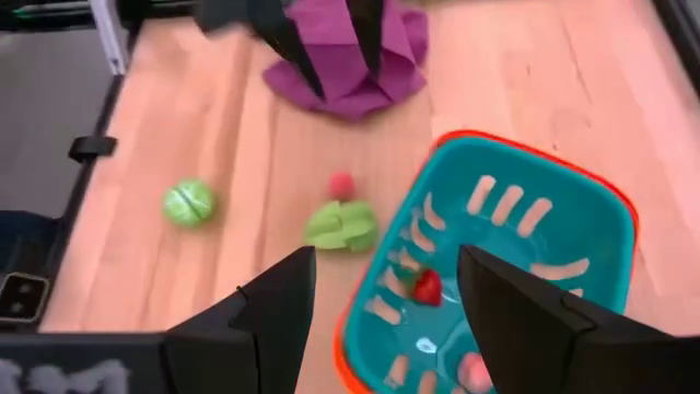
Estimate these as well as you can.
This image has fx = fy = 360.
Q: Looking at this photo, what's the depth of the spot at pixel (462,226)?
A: The range from the camera to the spot at pixel (462,226) is 36.7 cm.
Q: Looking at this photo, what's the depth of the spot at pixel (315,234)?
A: The range from the camera to the spot at pixel (315,234) is 34.8 cm.
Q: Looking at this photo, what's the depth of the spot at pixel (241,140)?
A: The range from the camera to the spot at pixel (241,140) is 43.5 cm.
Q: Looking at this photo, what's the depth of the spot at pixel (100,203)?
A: The range from the camera to the spot at pixel (100,203) is 41.9 cm.
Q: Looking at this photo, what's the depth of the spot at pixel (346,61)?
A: The range from the camera to the spot at pixel (346,61) is 40.3 cm.
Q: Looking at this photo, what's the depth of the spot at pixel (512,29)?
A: The range from the camera to the spot at pixel (512,29) is 46.7 cm.
